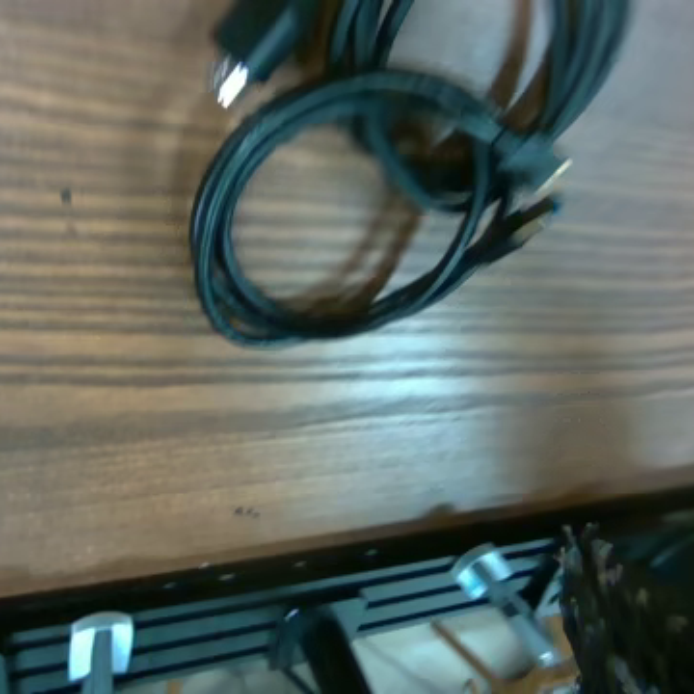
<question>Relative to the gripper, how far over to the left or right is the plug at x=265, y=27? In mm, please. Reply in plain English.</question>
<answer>3 mm left to line up with the plug at x=265, y=27.</answer>
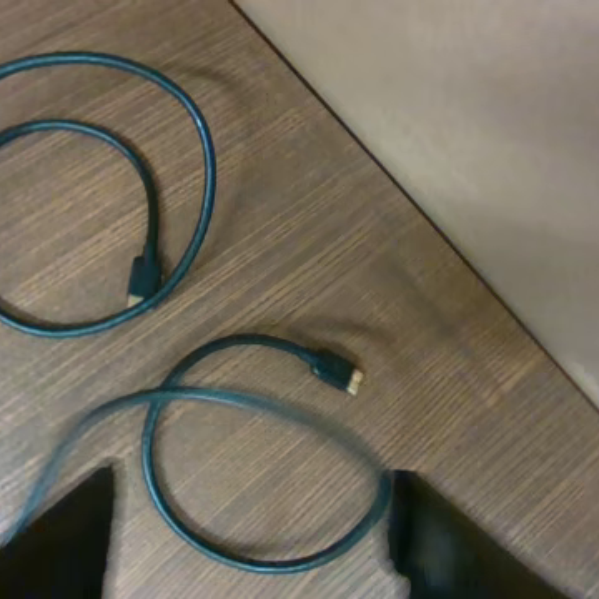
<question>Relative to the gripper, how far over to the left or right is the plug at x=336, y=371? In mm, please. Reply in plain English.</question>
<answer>38 mm right to line up with the plug at x=336, y=371.</answer>
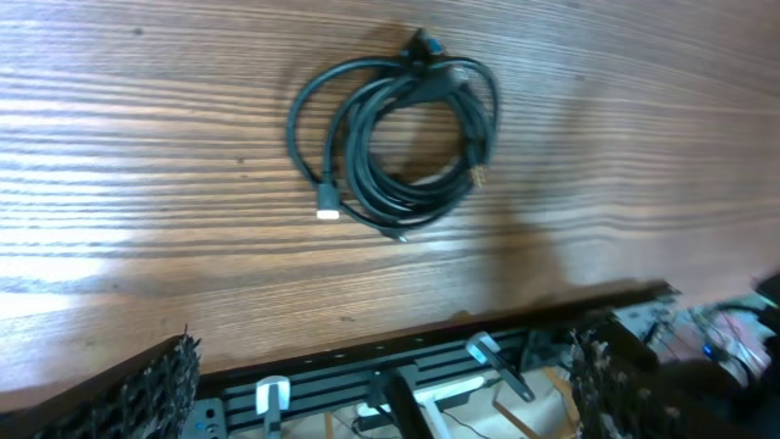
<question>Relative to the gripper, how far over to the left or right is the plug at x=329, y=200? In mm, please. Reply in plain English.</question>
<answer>41 mm left to line up with the plug at x=329, y=200.</answer>
